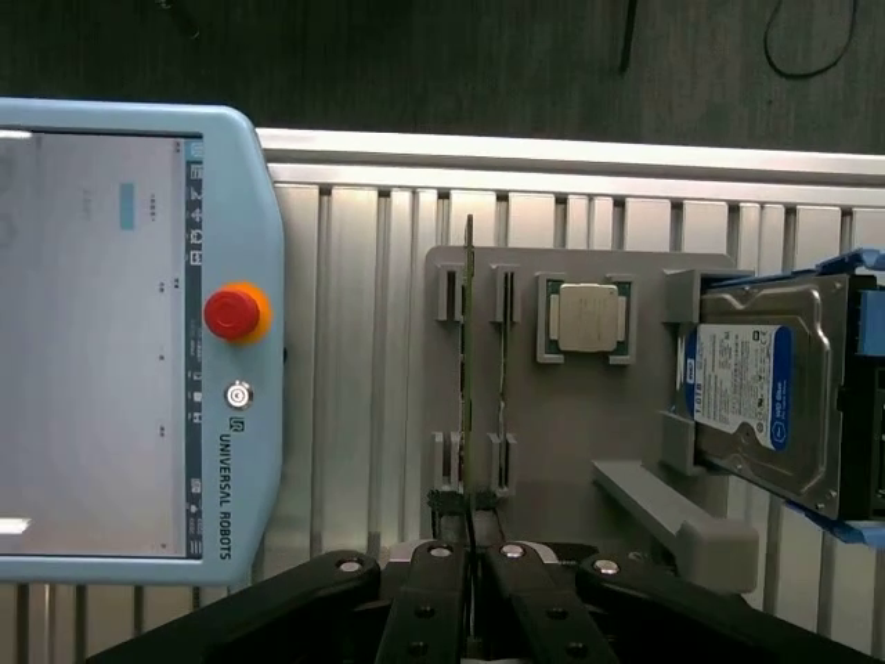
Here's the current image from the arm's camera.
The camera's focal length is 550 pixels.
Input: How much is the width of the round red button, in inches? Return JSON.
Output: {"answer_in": 1.2}
